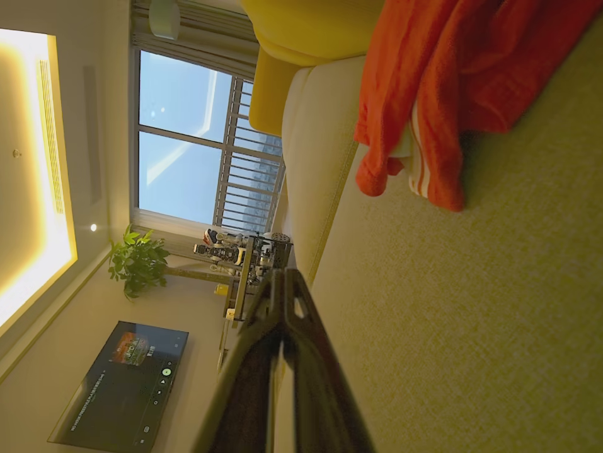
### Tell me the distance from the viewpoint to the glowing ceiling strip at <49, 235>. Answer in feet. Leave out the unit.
10.0

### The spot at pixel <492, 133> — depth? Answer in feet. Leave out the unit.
0.6

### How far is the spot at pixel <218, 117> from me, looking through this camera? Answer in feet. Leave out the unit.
12.8

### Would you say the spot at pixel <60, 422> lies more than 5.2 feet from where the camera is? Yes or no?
yes

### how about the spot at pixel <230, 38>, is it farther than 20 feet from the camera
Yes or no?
no

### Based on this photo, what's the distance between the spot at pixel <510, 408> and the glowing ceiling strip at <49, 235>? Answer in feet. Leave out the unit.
13.2

